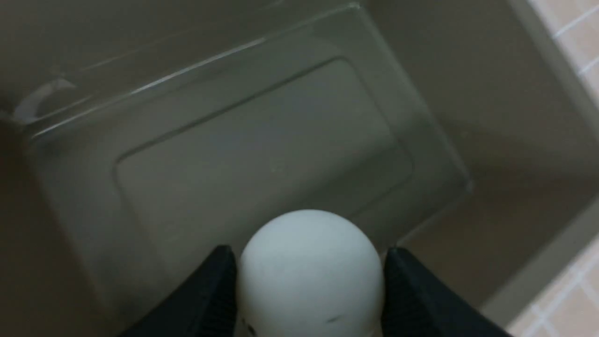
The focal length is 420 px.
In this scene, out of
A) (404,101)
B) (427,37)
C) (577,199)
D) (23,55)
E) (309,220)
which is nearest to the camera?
(309,220)

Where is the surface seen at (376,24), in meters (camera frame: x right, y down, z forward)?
(0.056, -0.113, 0.318)

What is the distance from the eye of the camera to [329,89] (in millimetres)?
296

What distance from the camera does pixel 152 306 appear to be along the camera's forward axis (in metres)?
0.228

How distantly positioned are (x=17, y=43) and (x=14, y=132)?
0.059m

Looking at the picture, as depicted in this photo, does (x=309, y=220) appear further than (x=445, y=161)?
No

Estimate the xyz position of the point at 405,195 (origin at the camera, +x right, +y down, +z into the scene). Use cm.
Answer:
(7.1, 1.5, 29.1)

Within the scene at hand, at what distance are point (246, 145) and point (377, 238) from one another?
104 mm

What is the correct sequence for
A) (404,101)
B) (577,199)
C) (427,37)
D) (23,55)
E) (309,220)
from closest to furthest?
(309,220) → (23,55) → (577,199) → (427,37) → (404,101)

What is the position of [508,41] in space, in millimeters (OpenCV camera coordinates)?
(121, -77, 248)

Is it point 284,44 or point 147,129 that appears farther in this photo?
point 284,44

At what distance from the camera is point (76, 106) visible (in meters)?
0.232

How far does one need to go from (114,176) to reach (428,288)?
0.200 metres

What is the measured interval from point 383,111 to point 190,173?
0.470ft

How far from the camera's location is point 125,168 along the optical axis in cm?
24.2

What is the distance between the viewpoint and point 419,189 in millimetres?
295

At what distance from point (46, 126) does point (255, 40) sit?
13.6 cm

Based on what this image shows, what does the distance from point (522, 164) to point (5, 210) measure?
278 mm

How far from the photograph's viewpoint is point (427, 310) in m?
0.084

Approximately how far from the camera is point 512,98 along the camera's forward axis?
25.8 cm

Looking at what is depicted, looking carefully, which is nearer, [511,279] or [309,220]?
[309,220]

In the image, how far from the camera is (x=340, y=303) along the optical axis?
0.329 ft

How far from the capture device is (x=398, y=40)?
30.8 cm
